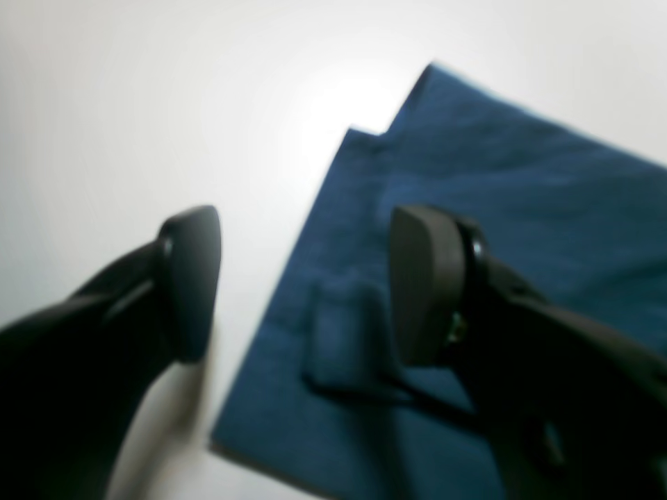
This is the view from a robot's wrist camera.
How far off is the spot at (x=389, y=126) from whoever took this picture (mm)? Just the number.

179

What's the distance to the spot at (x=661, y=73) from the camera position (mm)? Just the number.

196

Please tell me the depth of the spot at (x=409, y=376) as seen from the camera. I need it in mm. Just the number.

143

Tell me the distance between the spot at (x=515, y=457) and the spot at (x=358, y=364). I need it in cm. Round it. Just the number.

7

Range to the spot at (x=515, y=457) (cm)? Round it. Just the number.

8

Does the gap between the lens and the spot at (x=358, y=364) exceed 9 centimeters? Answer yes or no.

yes

